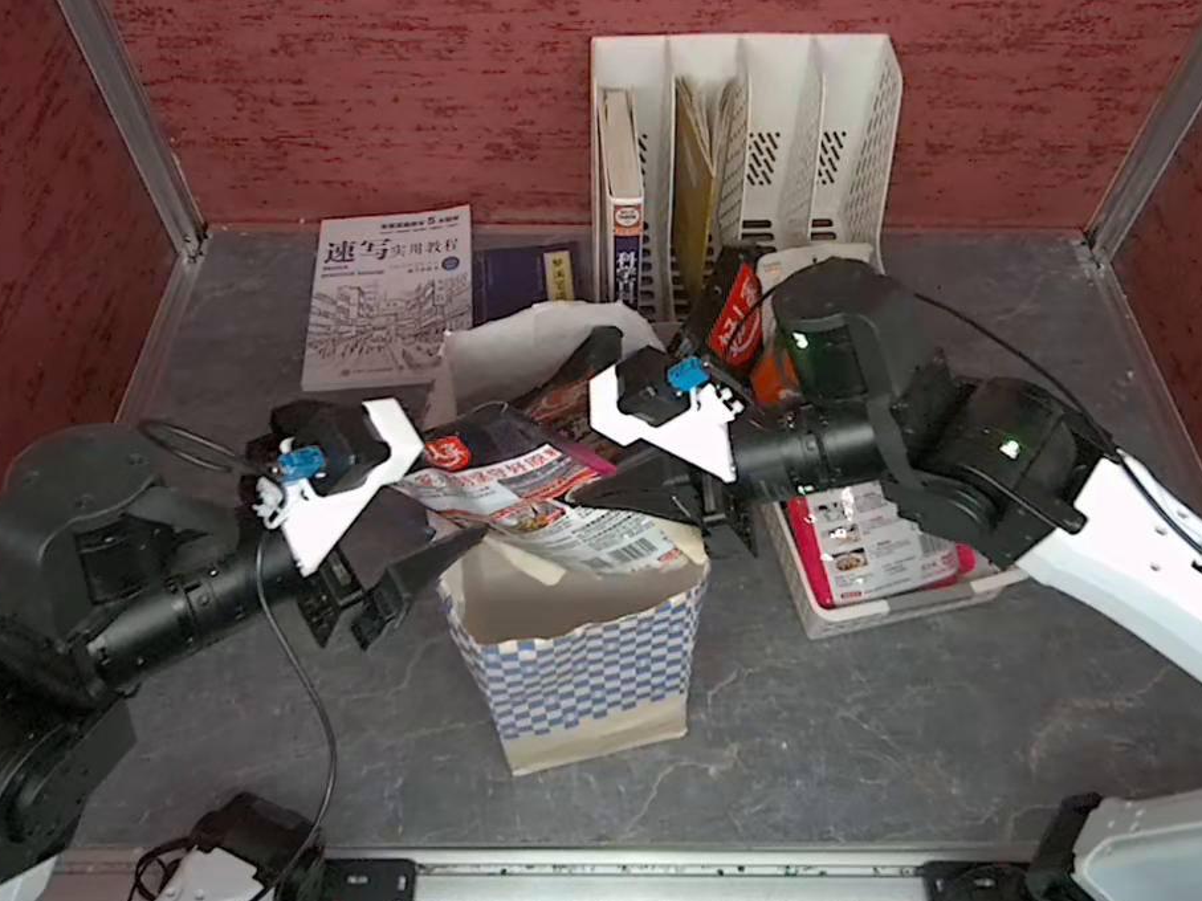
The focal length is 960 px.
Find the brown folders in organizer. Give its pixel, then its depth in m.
(708, 153), 0.986 m
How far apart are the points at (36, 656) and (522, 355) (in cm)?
45.4
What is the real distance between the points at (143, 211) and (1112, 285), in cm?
124.0
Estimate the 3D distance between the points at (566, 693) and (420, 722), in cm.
21.4
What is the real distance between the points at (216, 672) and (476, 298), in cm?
48.7
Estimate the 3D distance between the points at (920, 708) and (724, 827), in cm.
20.9
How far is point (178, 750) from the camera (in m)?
0.835
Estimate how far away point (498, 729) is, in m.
0.723
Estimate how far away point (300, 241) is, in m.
1.225
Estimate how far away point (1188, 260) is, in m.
1.115
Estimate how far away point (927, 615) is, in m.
0.903
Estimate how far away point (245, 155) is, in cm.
118.2
